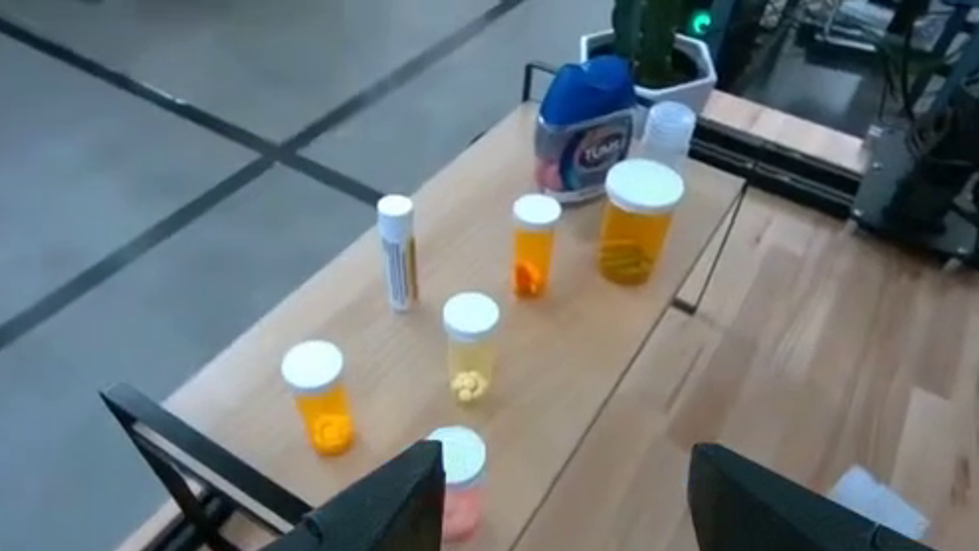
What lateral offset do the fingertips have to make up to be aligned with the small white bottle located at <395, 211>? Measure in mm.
It's 78mm left.

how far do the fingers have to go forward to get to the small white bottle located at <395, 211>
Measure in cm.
24.8cm more.

